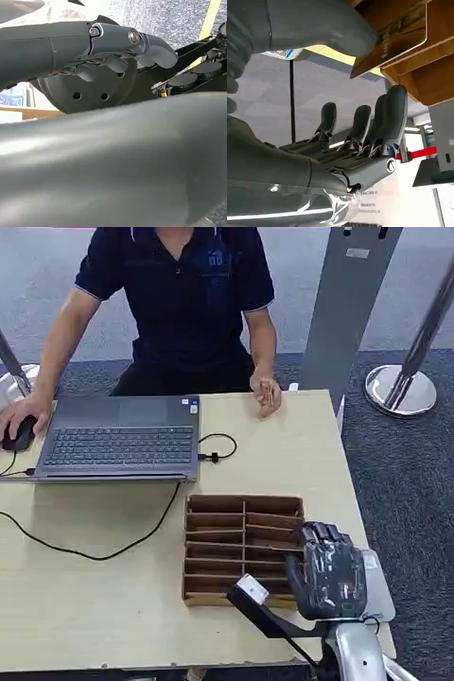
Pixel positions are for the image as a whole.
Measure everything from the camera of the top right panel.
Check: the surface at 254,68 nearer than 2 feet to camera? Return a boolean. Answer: False
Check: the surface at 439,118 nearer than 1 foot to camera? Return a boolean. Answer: False
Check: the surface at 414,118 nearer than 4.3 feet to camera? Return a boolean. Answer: False
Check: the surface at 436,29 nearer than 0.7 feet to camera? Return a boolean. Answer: True
